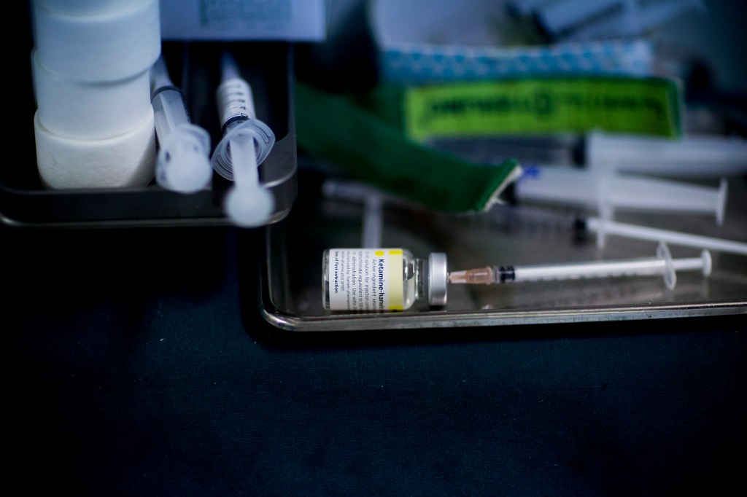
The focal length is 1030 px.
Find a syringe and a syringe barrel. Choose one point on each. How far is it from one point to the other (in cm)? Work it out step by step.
Syringe: pixel (588, 270), depth ≈ 41.8 cm
Syringe barrel: pixel (589, 270), depth ≈ 41.8 cm
Difference in the image plane ≈ 0.1 cm
Depth difference = 41.8 - 41.8 = 0.0 cm
Total distance = sqrt(difference in the image plane^2 + depth difference^2) = sqrt(0.1^2 + 0.0^2) = 0.1 cm
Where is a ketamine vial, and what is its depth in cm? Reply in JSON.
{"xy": [381, 279], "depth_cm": 37.7}
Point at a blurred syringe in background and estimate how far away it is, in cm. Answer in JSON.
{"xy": [241, 149], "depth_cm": 35.1}
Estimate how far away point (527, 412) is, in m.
0.370
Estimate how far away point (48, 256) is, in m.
0.389
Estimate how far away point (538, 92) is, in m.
0.478
